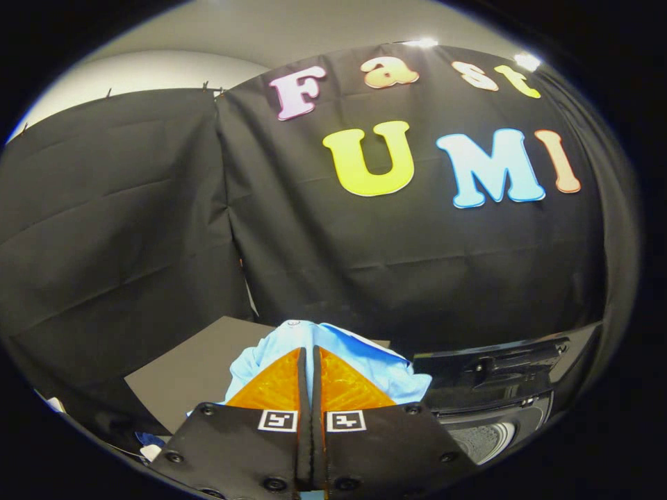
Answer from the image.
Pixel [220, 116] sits 33.7 inches from the camera.
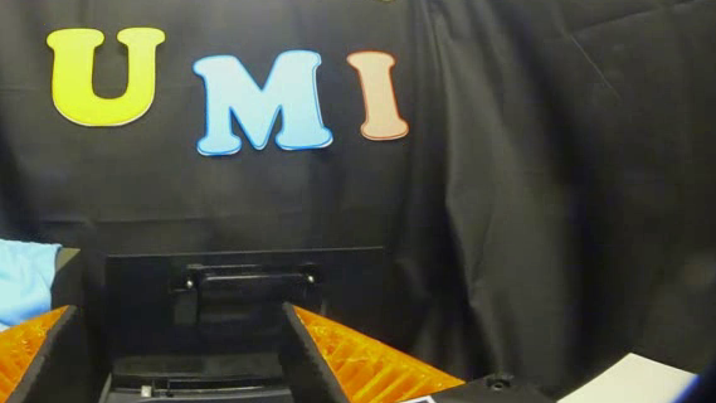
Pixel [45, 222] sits 32.1 inches from the camera.
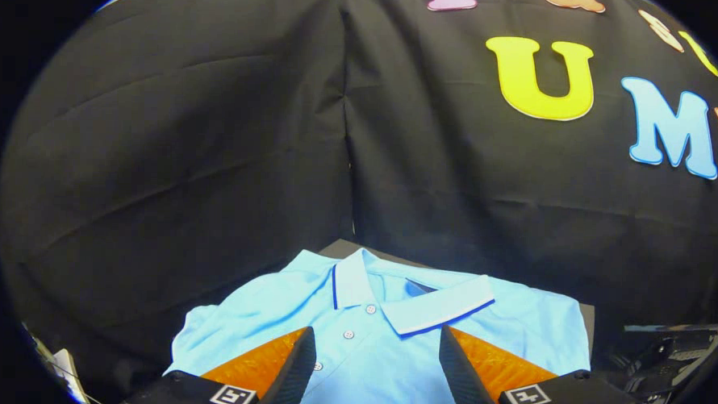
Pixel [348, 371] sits 6.6 inches from the camera.
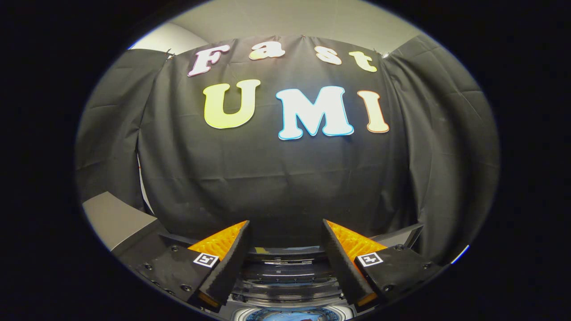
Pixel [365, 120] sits 26.7 inches from the camera.
